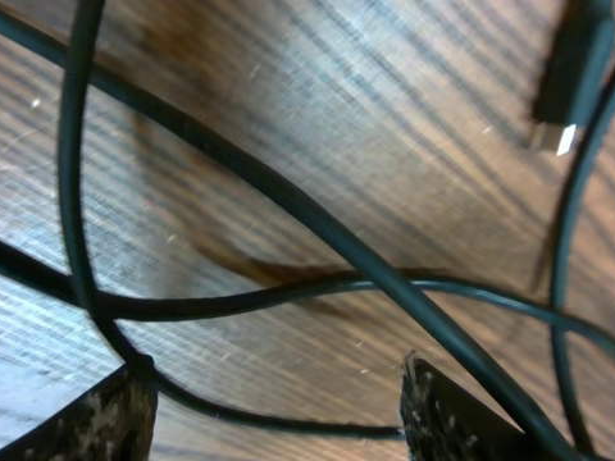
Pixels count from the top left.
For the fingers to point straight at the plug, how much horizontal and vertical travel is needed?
66 millimeters to the right, 57 millimeters up

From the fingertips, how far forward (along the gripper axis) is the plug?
about 28 millimeters

